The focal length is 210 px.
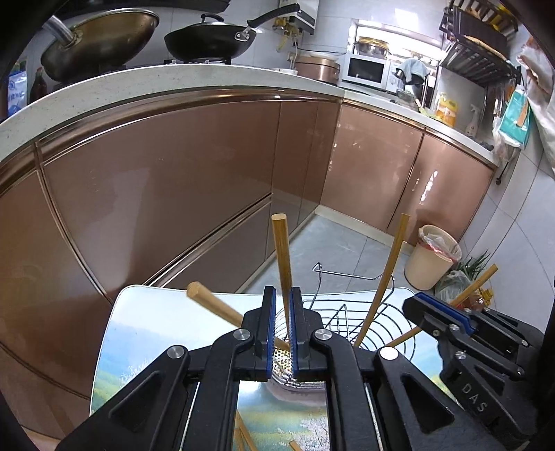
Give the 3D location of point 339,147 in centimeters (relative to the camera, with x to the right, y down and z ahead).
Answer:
(30.8, -47.4, 104.5)

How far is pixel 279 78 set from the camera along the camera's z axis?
431mm

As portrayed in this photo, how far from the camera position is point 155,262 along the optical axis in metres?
0.374

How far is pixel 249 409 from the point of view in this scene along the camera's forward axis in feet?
0.677

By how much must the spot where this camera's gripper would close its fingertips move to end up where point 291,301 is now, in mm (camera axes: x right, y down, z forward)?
(5, -1, -25)

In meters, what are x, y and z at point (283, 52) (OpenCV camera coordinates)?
(0.011, -1.279, 1.083)

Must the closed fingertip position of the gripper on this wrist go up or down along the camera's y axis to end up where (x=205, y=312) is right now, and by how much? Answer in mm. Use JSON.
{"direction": "down", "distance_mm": 86}

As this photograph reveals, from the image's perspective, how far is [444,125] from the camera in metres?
0.678

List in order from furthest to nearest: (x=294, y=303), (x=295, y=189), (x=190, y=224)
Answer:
1. (x=295, y=189)
2. (x=190, y=224)
3. (x=294, y=303)

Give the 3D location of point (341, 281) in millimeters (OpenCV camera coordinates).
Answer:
(280, 212, 967)

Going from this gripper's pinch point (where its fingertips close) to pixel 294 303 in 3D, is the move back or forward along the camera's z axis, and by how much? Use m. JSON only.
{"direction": "back", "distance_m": 0.028}

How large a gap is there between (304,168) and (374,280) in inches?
25.17

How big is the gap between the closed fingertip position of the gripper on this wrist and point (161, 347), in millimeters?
250

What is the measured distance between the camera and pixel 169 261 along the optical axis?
0.410m

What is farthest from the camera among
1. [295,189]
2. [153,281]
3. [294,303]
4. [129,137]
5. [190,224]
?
[295,189]

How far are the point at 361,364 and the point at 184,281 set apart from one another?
48.9cm

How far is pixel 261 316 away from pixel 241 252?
1.989ft

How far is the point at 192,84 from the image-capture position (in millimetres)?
262

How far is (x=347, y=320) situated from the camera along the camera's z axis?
0.978 feet

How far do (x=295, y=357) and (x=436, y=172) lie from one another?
1.131 meters

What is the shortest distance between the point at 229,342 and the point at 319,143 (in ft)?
3.116

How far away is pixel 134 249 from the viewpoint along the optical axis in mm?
314

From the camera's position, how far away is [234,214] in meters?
0.562

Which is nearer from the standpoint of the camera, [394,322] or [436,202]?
[394,322]

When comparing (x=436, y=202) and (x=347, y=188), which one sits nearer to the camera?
(x=436, y=202)

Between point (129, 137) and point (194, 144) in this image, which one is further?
point (194, 144)

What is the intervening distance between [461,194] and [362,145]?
59.5cm
